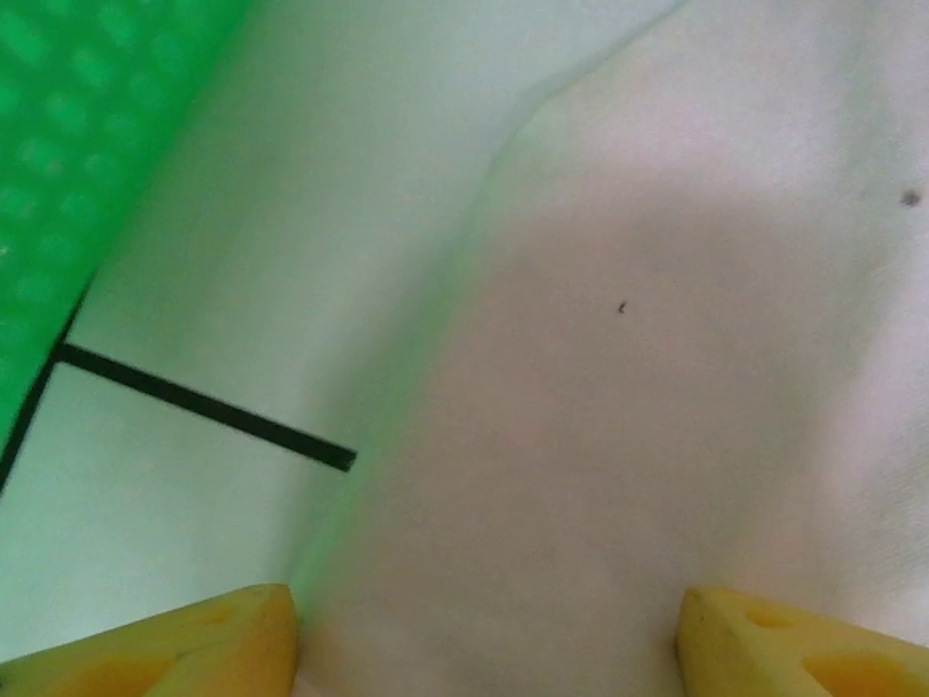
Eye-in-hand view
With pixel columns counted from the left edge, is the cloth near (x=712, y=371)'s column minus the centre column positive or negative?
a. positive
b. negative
a
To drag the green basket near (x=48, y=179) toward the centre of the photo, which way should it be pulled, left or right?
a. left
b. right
b
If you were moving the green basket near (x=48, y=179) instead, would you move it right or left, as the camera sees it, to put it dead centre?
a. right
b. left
a
